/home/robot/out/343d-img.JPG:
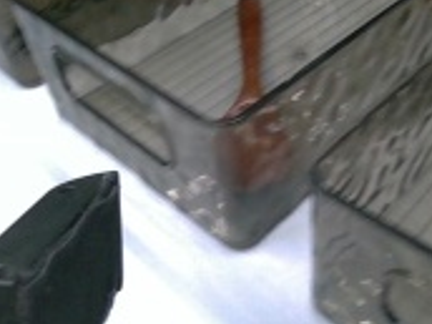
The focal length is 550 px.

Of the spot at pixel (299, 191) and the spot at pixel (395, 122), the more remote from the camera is the spot at pixel (299, 191).
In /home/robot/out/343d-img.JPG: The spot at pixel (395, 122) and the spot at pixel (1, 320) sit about 6.6 in from each other.
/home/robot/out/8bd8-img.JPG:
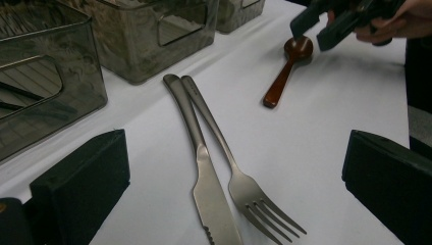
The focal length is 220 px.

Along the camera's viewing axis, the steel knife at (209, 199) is 6.1 in out.
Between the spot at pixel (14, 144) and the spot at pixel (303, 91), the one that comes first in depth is the spot at pixel (14, 144).
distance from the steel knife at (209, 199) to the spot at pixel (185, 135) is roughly 2.4 in
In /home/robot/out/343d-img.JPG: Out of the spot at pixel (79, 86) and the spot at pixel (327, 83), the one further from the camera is the spot at pixel (79, 86).
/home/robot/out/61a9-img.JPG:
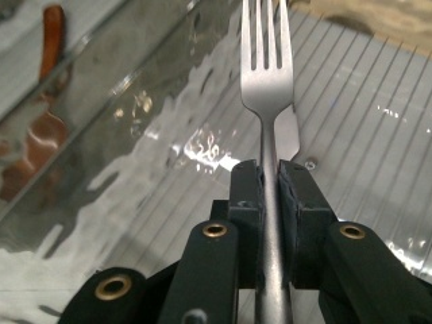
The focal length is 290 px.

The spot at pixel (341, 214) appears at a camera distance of 6.2 in.
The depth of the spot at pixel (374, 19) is 7.9 in.
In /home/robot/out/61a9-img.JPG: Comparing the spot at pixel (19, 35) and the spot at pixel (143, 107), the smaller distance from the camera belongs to the spot at pixel (143, 107).
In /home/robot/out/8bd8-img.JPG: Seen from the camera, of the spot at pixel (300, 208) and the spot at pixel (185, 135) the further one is the spot at pixel (185, 135).
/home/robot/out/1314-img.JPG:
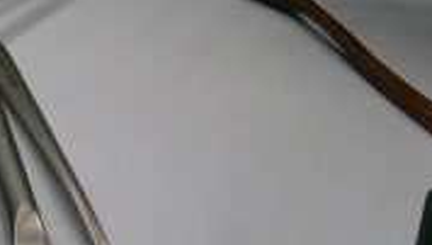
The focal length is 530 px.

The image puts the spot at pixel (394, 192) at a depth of 9.3 in.
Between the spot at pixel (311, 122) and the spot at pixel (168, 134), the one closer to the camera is the spot at pixel (168, 134).
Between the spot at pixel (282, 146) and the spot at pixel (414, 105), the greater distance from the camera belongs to the spot at pixel (414, 105).
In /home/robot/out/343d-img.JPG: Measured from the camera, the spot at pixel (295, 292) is 8.7 in away.
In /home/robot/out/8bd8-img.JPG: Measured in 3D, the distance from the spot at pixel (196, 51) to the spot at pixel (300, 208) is 8.9 in.
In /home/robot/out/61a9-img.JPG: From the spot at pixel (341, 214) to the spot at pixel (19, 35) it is 11.1 in.
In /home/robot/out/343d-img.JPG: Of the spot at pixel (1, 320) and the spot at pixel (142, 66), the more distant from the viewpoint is the spot at pixel (142, 66).
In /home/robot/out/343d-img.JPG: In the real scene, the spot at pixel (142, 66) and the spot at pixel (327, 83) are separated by 6.2 in, point to point.
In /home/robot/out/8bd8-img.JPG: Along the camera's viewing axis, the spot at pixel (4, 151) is 5.9 in out.
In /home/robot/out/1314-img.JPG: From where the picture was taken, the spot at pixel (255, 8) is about 13.0 in away.
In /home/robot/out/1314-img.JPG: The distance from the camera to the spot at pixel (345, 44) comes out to 12.1 in.
